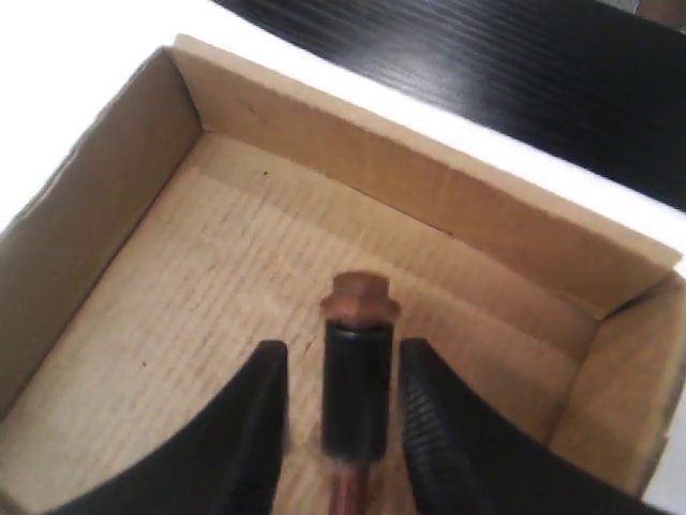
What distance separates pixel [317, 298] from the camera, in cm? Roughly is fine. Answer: 17 centimetres.
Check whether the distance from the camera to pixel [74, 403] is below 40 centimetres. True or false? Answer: True.
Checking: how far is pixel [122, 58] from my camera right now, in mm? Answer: 205 millimetres.
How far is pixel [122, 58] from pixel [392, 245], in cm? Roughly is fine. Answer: 13 centimetres.
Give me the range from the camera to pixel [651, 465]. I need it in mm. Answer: 112 millimetres.
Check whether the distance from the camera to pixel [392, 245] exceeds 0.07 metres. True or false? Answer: True.
